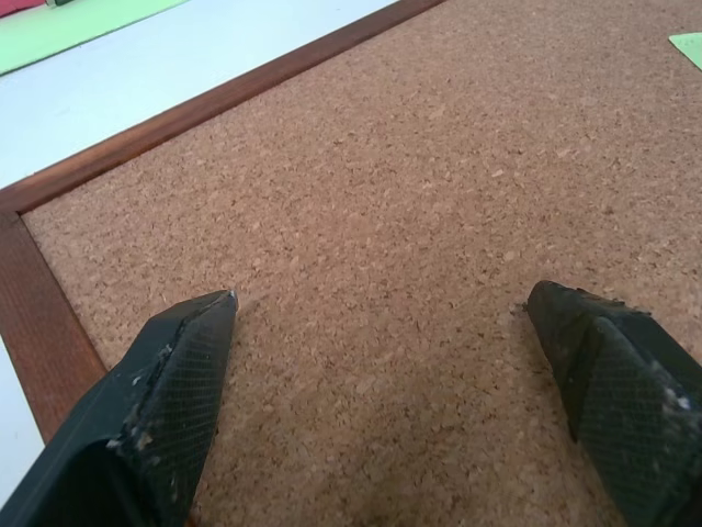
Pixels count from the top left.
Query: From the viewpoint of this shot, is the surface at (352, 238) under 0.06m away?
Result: no
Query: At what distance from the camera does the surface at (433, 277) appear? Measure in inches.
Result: 4.6in
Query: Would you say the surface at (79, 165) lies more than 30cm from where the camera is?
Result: no
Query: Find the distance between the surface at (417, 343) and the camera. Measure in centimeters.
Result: 10.6cm
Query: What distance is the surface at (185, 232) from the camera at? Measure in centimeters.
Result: 13.8cm
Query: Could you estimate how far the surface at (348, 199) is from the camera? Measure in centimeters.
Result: 14.1cm
